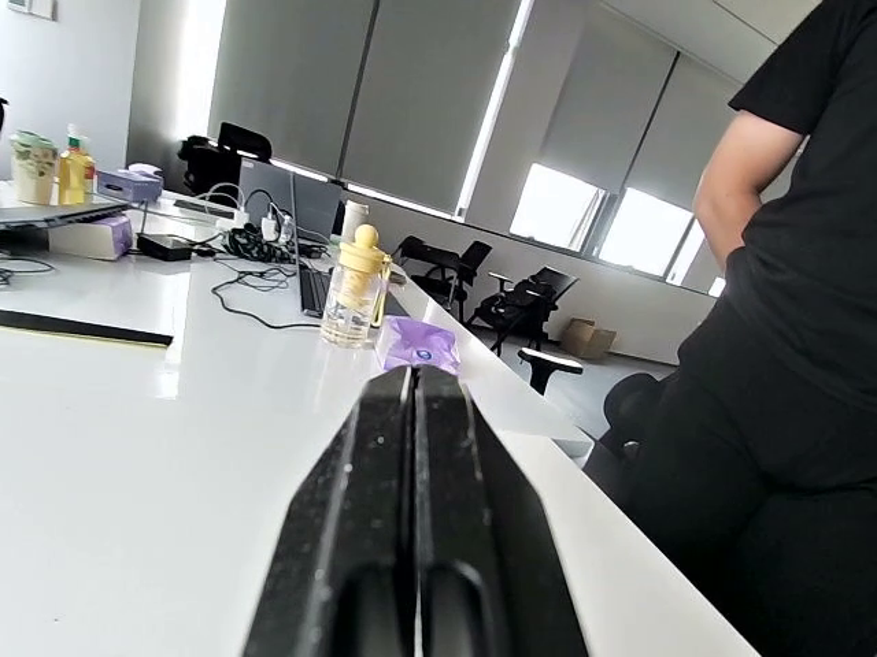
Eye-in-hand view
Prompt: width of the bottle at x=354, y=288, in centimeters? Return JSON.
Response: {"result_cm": 7.3}

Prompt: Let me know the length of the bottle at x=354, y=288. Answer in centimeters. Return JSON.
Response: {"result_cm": 18.1}

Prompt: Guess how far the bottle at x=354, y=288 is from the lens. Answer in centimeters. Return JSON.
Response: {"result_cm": 61.5}

